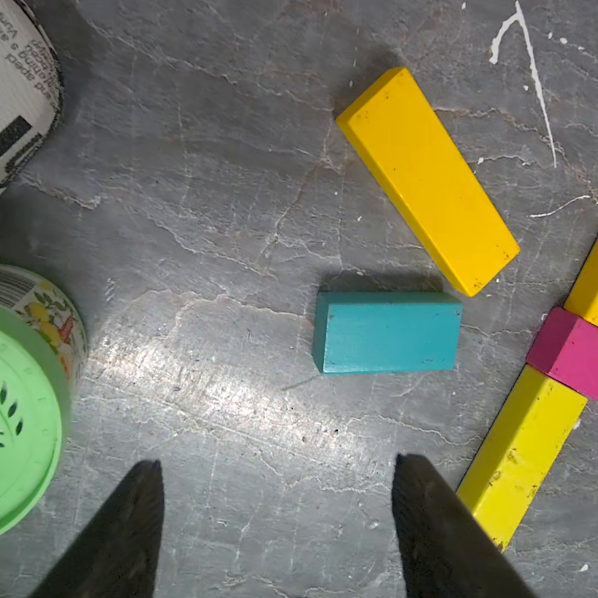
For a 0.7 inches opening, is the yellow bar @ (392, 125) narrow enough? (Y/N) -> N.
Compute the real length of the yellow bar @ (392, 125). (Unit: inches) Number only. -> 3.6
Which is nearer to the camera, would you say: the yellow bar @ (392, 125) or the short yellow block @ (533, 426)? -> yellow bar
